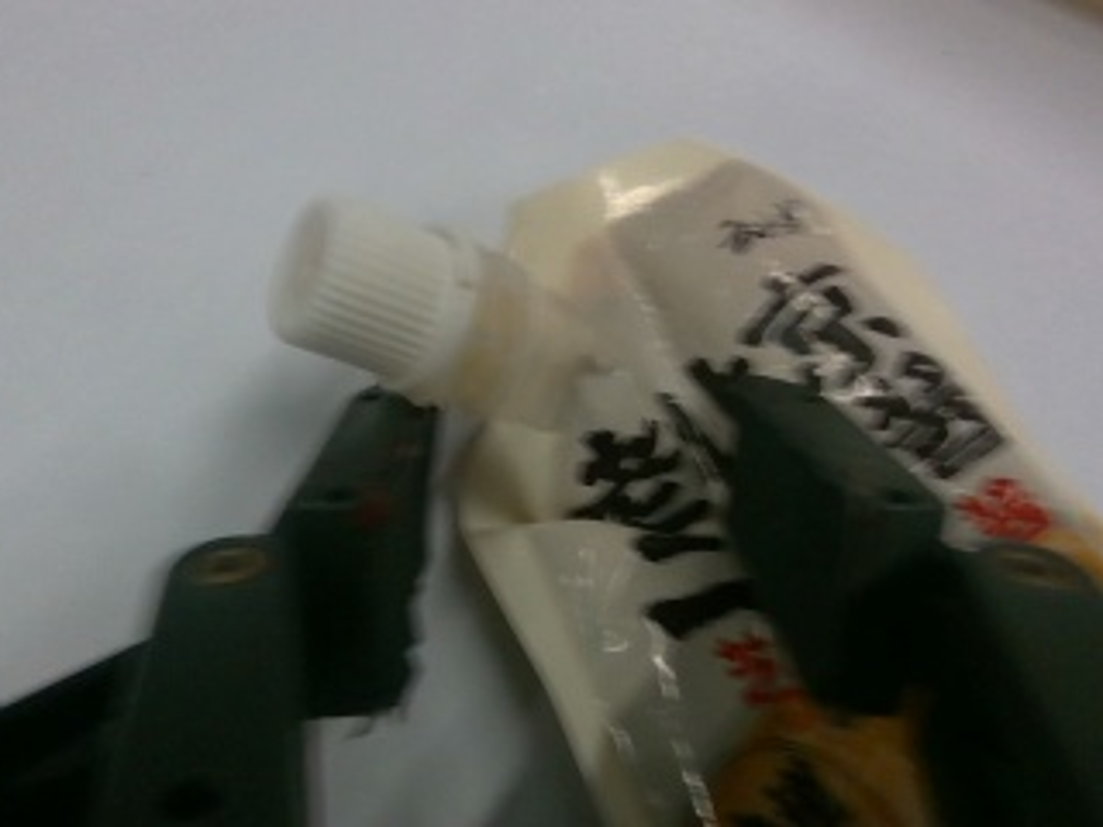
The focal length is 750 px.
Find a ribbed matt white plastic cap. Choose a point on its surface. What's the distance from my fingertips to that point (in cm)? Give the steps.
Where the fingertips would meet: pixel (577, 463), depth ≈ 11.4 cm
Ribbed matt white plastic cap: pixel (377, 284), depth ≈ 9.3 cm
Forward = object depth - fingertip depth = 9.3 - 11.4 = -2.1 cm
Right of the fingertips ≈ -2.6 cm
Down from the fingertips ≈ -2.4 cm
Total distance = √(forward² + right² + down²) = √((-2.1)² + (-2.6)² + (-2.4)²) = 4.1 cm
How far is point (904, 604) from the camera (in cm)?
7.0
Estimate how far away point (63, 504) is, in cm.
11.4
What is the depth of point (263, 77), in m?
0.152
